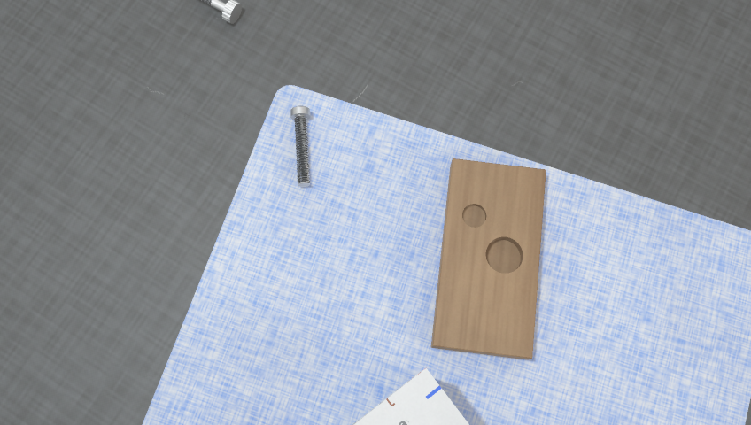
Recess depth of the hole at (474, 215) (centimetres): 0.4
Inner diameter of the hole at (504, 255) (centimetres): 2.2
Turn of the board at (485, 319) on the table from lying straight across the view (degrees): 83
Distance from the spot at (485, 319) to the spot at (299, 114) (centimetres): 16.9
